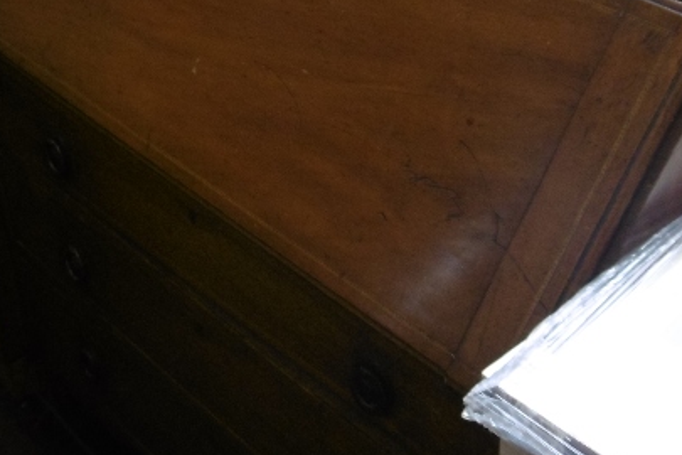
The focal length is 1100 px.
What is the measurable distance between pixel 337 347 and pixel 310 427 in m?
0.17

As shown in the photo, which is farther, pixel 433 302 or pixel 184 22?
pixel 184 22

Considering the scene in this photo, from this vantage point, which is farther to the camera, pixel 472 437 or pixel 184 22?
pixel 184 22

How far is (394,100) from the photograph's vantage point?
3.44 feet

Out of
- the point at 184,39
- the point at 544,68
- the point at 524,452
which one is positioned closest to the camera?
the point at 524,452

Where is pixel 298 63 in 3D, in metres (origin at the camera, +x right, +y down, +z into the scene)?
(-0.04, -0.17, 1.12)

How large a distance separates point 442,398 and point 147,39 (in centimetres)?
53

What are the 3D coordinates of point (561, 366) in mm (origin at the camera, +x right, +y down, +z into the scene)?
(165, 103, 853)

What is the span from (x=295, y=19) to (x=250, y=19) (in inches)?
2.4

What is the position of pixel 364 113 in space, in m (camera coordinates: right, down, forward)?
(0.02, -0.11, 1.06)

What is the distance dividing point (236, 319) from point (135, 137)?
0.78 ft

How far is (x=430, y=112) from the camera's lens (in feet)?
3.36

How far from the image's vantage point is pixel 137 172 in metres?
1.26

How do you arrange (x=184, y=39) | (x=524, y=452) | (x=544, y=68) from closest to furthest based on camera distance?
(x=524, y=452) → (x=544, y=68) → (x=184, y=39)

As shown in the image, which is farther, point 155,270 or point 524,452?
point 155,270

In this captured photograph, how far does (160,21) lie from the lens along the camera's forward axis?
48.5 inches

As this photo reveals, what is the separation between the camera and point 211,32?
119 centimetres

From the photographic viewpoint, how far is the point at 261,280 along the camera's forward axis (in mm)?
1174

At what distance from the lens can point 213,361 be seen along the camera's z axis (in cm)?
136

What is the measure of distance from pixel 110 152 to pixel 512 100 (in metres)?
0.52

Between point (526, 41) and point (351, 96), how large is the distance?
0.19m

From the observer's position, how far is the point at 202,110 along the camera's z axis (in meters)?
1.18

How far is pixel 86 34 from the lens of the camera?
1.29 meters
